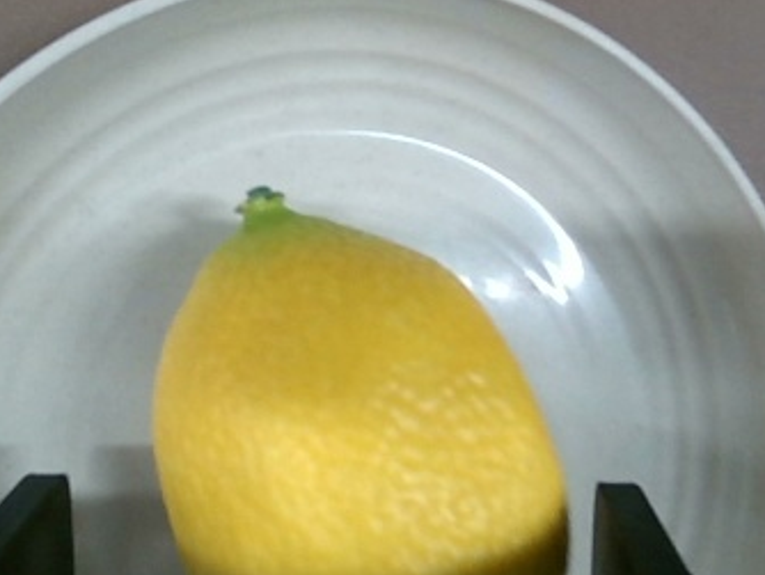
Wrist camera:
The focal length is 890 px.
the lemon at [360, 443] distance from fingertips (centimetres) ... 5
